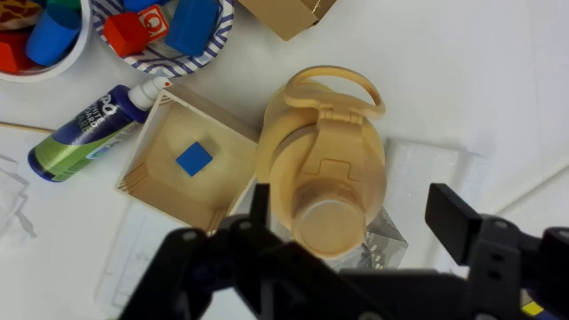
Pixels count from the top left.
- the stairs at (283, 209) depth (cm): no stairs in this image
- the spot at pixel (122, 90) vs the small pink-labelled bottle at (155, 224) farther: can't see any small pink-labelled bottle
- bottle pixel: (326, 156)
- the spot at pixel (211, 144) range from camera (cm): 40.2
